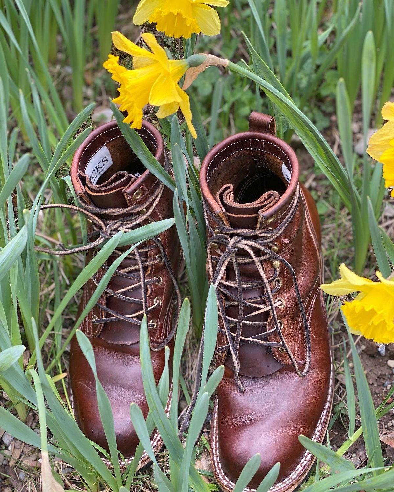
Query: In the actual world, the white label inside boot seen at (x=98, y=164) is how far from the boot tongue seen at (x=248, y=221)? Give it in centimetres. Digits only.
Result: 18.0
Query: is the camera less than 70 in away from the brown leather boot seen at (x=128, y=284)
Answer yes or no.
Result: yes
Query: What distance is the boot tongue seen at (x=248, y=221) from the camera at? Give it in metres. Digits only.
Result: 0.677
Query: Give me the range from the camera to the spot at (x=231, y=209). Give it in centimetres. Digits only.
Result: 67.9
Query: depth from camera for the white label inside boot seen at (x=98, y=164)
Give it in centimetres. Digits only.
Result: 75.8
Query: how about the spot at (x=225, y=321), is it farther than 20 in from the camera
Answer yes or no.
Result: yes
